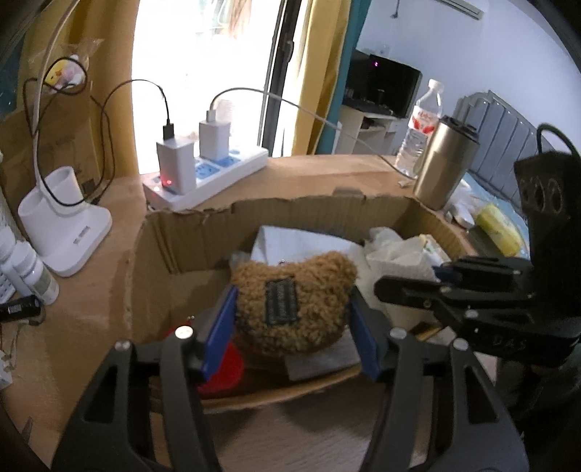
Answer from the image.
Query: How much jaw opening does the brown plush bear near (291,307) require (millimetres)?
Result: The span of the brown plush bear near (291,307) from edge to edge is 55 millimetres.
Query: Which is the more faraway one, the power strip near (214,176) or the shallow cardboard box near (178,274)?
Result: Of the power strip near (214,176) and the shallow cardboard box near (178,274), the one with the larger depth is the power strip.
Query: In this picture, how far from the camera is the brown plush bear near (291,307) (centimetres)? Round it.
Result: From where the picture was taken, the brown plush bear near (291,307) is about 10 centimetres away.
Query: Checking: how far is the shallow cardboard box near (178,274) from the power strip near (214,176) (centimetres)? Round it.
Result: The distance of the shallow cardboard box near (178,274) from the power strip near (214,176) is about 14 centimetres.
